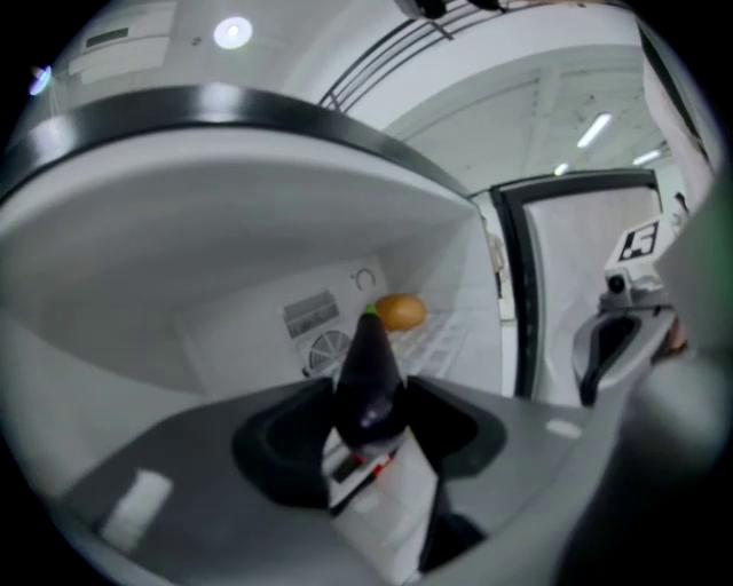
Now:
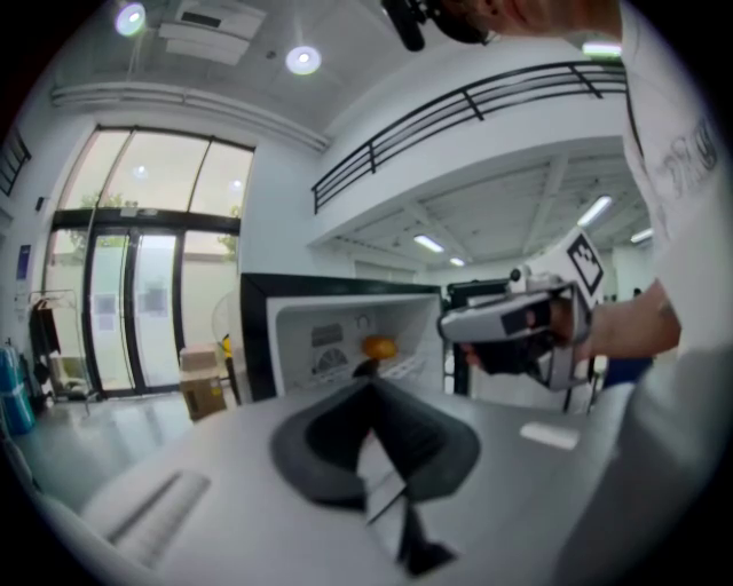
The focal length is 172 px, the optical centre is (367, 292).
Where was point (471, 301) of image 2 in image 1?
[533, 210]
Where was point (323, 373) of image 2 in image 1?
[321, 373]
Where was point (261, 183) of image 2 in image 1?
hidden
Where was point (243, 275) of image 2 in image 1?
moved
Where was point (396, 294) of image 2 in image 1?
[423, 179]
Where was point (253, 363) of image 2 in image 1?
moved
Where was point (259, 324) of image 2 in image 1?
moved
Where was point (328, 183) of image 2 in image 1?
hidden
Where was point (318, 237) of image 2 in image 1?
hidden
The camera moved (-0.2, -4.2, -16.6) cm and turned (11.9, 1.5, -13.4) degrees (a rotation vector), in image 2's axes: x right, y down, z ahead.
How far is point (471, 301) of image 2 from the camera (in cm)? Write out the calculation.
In image 1: (533, 210)
Lens distortion: too large to triangulate
Depth by eye ≈ 35.5 cm
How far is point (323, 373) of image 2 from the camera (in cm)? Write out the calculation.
In image 1: (321, 373)
Lens distortion: small
Without the rotation = (321, 373) rotated by (-11.9, -1.5, 13.4) degrees = (286, 407)
Shift in x = 286 − 323 = -37 px
Pixels from centre = 286 − 367 = -81 px
Depth = (focal length × move right − pixels from centre × move ahead) ÷ shift = (172 × (-0.2) − (-81) × (-16.6)) ÷ (-37) = (-34.4 − 1344.6) ÷ (-37) = -1379 ÷ (-37) = 37.3 cm
